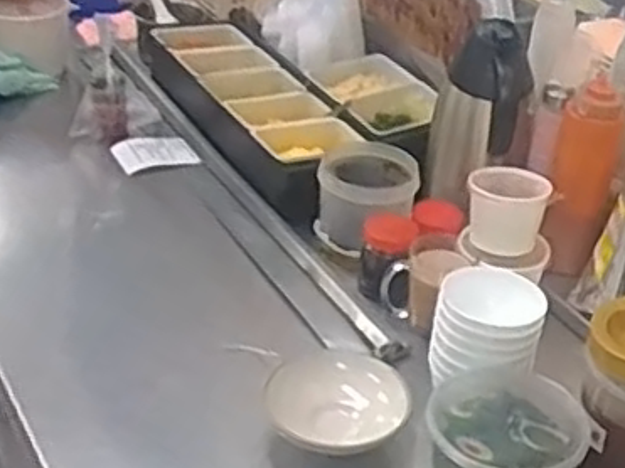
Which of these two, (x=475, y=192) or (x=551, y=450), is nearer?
(x=551, y=450)

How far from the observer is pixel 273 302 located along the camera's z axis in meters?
1.166

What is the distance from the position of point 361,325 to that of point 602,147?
1.130ft

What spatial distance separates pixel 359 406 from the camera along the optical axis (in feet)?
3.099

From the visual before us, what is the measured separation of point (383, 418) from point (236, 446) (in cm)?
14.4

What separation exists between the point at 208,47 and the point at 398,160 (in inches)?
18.26

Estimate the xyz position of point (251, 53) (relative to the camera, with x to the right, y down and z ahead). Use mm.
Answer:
(-90, -283, 1570)

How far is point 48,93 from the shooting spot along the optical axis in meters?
1.598

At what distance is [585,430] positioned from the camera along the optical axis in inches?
34.21

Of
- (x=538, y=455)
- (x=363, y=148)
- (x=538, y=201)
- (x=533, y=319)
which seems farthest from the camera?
(x=363, y=148)

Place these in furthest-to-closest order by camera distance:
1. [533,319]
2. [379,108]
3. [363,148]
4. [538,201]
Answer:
[379,108], [363,148], [538,201], [533,319]

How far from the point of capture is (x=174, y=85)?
1.551m

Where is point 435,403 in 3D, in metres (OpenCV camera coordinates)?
(0.116, 0.158, 0.905)

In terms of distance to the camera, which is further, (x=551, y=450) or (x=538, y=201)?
(x=538, y=201)

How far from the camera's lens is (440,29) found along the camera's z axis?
1.333 meters

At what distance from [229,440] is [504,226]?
1.315 ft

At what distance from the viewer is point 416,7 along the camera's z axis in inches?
55.36

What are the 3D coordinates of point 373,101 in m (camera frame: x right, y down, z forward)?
(0.089, -0.186, 1.385)

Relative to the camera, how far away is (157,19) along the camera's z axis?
1629 mm

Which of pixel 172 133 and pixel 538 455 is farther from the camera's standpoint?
pixel 172 133

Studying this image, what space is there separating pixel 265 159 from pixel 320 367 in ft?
1.392

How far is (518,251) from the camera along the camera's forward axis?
44.54 inches

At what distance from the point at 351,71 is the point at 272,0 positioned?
169 mm
